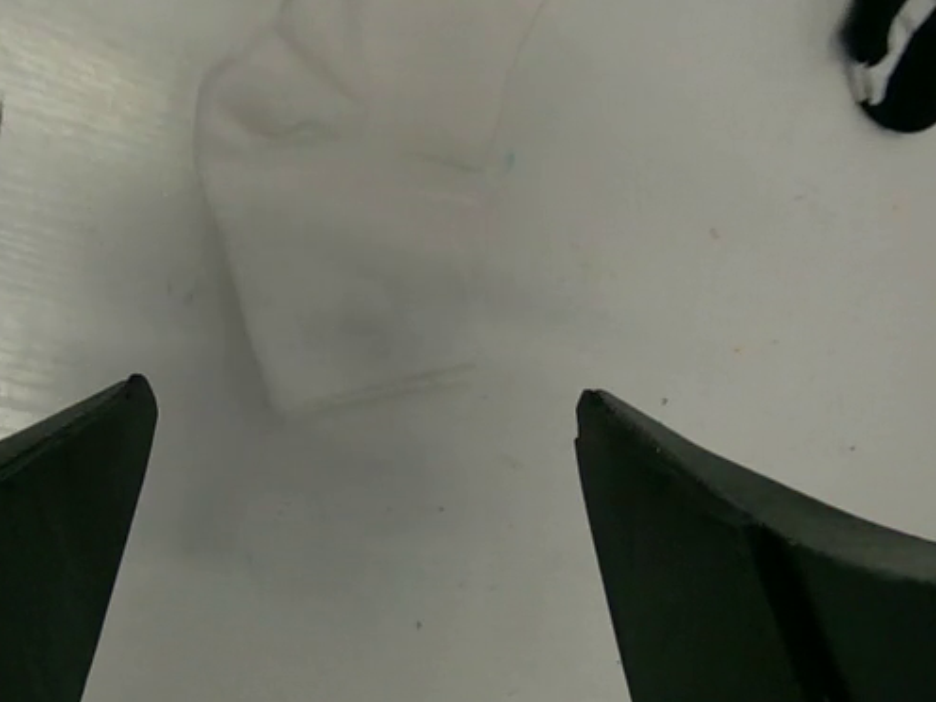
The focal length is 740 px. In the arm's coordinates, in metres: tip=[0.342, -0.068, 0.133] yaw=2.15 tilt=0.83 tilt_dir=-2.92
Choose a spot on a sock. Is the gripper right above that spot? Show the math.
Sock: pixel (919, 31)
Going straight down, the gripper lands at: (256, 324)
Offset right in the image ~ 0.288 m
Offset up in the image ~ 0.124 m
Image right, in the arm's axes = (cos(yaw), sin(yaw)) = (cos(2.15), sin(2.15)) = (-0.547, 0.837)
Image up, in the arm's axes = (-sin(yaw), cos(yaw)) = (-0.837, -0.547)
Move = offset right * image right + offset up * image up = 0.288 * (-0.547, 0.837) + 0.124 * (-0.837, -0.547) = (-0.261, 0.173) m
Goal = tip + move = (0.342, -0.068) + (-0.261, 0.173) = (0.081, 0.105) m
Distance to move = sqrt((-0.261)**2 + 0.173**2) = 0.313 m
Lined up (within 0.02 m)? 0.313 >= 0.02, so no
